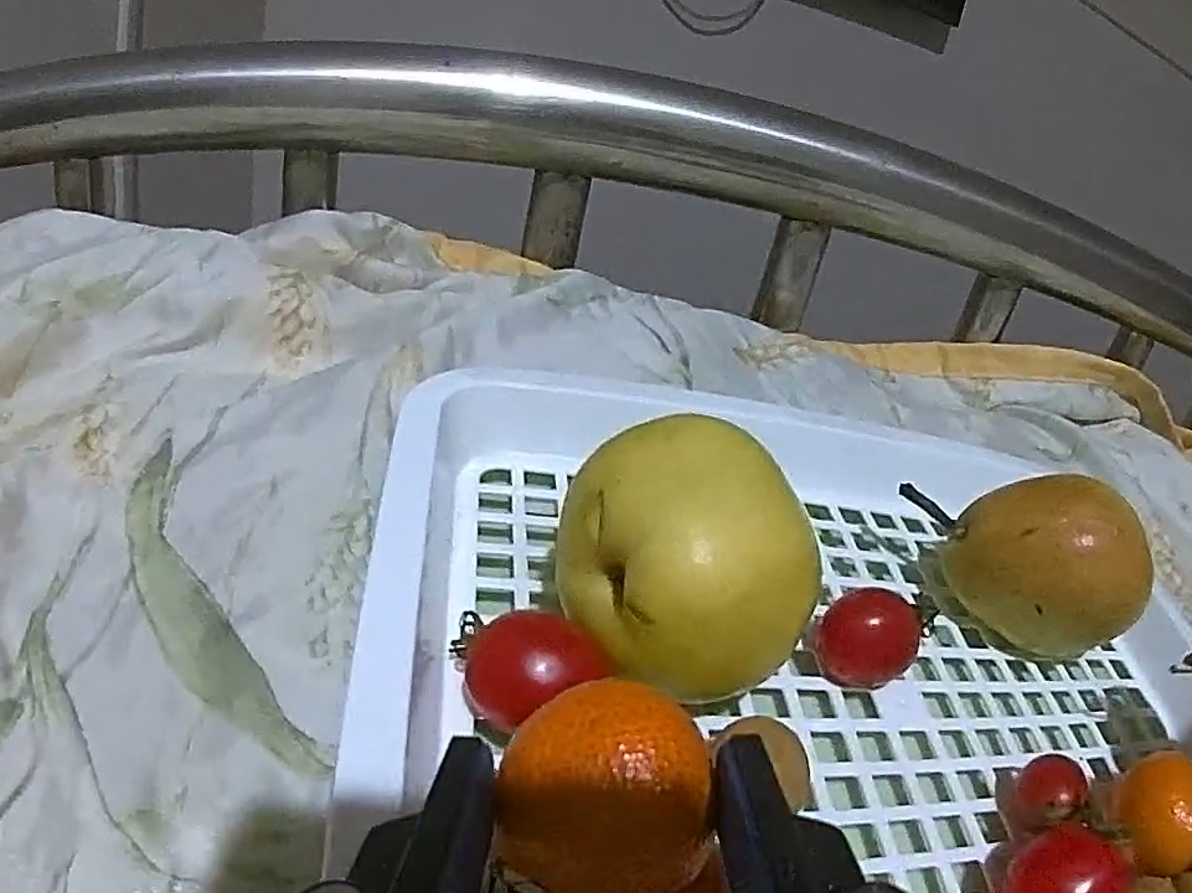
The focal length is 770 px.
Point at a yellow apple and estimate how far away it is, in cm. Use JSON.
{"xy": [685, 538], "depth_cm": 16.7}
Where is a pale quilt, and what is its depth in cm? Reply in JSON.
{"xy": [3, 538], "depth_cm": 18.8}
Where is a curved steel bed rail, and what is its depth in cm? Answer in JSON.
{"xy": [574, 124], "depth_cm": 33.3}
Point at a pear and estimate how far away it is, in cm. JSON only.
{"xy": [1043, 561], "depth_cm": 22.3}
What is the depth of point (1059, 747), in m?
0.22
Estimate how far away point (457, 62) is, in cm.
31.5
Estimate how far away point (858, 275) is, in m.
1.38
